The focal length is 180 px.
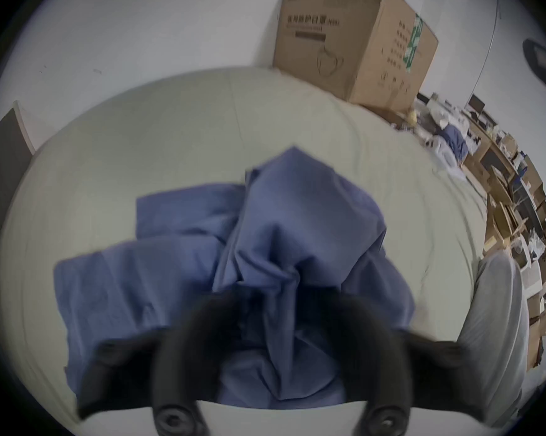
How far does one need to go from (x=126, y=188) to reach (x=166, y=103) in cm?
31.6

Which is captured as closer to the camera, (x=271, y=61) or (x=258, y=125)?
(x=258, y=125)

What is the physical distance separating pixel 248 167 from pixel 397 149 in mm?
365

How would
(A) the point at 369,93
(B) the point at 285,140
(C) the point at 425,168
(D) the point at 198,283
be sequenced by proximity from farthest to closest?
(A) the point at 369,93
(C) the point at 425,168
(B) the point at 285,140
(D) the point at 198,283

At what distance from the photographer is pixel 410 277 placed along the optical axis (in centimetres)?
16.8

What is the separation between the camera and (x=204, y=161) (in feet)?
0.758

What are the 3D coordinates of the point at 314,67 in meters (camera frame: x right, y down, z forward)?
(0.160, -0.615, 0.532)

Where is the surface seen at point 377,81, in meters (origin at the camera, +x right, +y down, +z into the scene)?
(0.371, -0.493, 0.432)

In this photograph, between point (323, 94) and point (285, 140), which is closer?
point (285, 140)

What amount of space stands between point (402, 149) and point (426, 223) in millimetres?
235

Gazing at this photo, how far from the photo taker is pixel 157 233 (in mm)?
175

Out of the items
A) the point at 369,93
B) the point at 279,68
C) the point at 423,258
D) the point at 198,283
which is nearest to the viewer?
the point at 198,283

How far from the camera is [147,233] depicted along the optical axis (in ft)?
0.533

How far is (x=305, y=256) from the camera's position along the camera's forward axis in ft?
0.442

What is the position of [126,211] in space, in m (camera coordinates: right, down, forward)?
(-0.184, -0.006, 0.174)

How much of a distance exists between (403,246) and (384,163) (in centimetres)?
18.3

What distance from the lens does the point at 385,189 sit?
0.248 m

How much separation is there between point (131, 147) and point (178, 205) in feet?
0.608

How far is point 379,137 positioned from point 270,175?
0.364 m

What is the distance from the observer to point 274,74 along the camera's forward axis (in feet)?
1.932

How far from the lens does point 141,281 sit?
0.130 metres

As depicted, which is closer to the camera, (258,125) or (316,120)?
(258,125)

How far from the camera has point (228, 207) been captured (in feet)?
0.711
